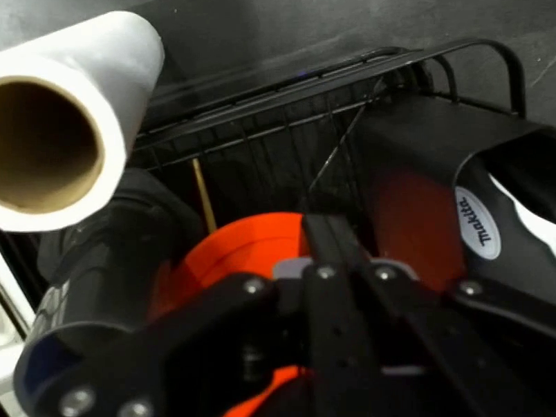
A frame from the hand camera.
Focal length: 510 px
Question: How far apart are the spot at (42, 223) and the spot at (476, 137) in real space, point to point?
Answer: About 172 mm.

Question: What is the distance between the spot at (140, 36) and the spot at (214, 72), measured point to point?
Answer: About 81 mm.

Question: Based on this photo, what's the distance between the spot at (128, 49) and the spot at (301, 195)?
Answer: About 176 mm.

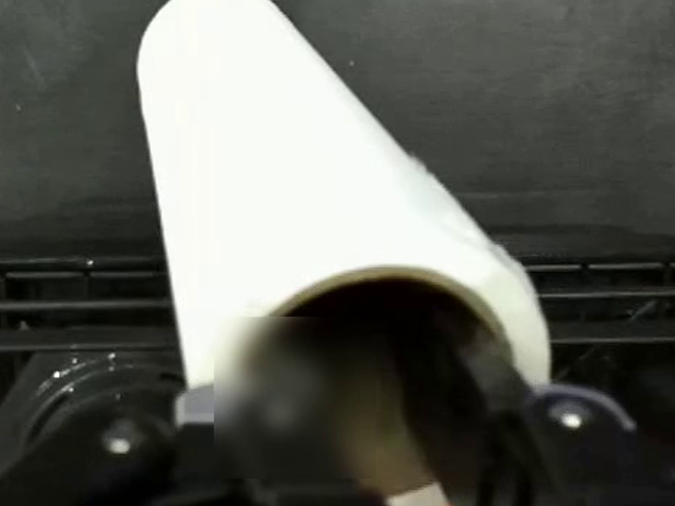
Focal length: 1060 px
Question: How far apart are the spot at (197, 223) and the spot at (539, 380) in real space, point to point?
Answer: About 61 mm.

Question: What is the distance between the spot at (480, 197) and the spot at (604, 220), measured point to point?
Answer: About 48 mm.

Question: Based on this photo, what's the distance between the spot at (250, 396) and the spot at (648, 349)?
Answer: About 261 mm.

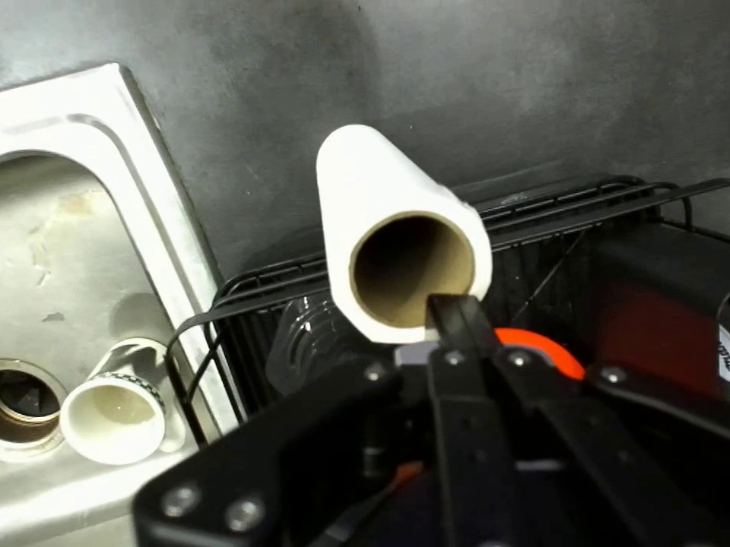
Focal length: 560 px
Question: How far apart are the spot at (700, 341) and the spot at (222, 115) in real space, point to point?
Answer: About 294 mm.

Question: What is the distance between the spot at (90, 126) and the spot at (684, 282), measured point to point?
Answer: About 346 mm.

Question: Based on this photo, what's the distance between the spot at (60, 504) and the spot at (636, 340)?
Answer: About 594 mm.

